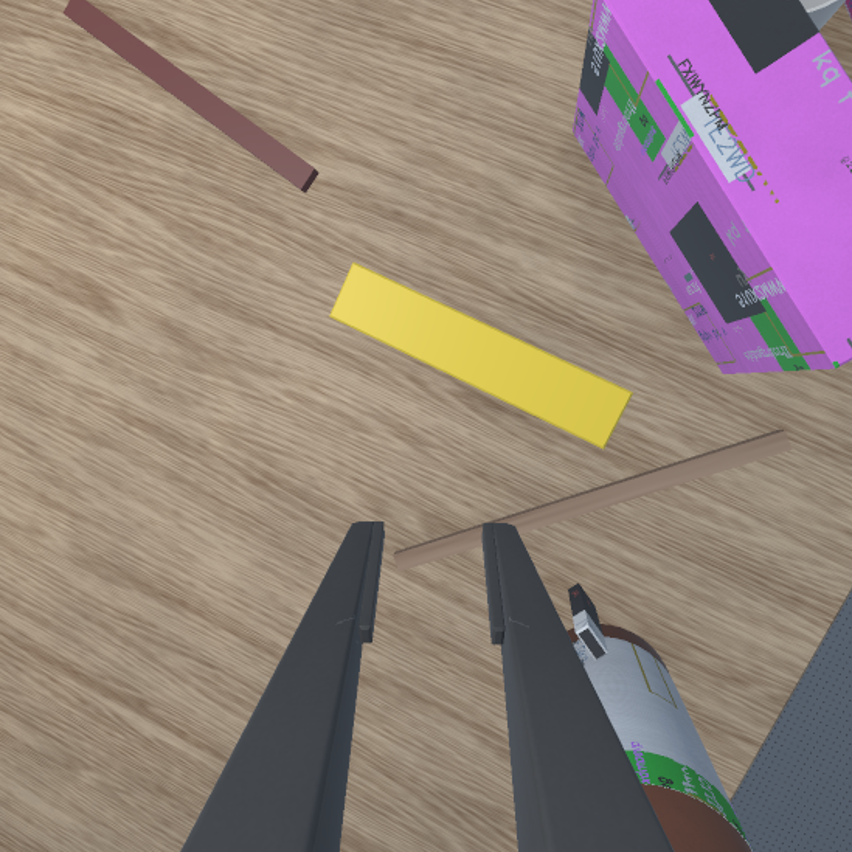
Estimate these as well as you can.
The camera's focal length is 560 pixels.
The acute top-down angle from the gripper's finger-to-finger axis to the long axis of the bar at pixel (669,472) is 21 deg.
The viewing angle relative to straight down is 12 deg.
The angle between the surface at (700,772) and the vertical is 1 deg.
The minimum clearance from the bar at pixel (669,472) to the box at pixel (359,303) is 2.7 centimetres.
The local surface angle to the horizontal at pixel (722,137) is 0 deg.
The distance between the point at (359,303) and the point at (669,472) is 16.4 centimetres.
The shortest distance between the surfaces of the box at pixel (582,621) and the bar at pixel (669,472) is 3.3 centimetres.
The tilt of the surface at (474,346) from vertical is 90 deg.
